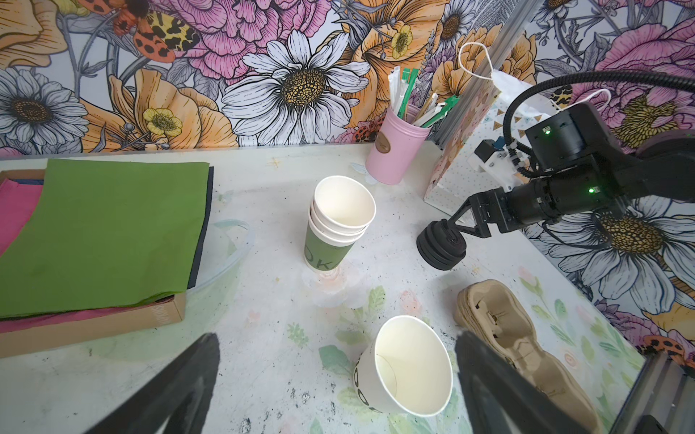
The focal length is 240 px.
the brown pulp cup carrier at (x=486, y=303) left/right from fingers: right by 26.2 centimetres
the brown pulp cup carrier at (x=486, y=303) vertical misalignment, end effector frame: down by 24.3 centimetres
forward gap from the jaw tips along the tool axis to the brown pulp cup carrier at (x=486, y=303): 24.7 centimetres
